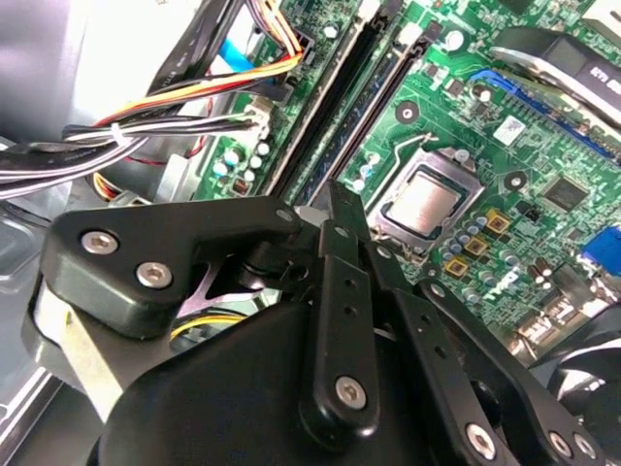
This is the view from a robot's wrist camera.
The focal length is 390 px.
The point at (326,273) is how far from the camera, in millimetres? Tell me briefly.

Around 95 millimeters.

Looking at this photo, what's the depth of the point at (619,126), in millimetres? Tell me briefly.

129 millimeters.

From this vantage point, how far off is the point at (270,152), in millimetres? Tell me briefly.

Roughly 206 millimeters from the viewpoint.

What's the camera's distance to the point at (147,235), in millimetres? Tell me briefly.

83 millimeters from the camera.

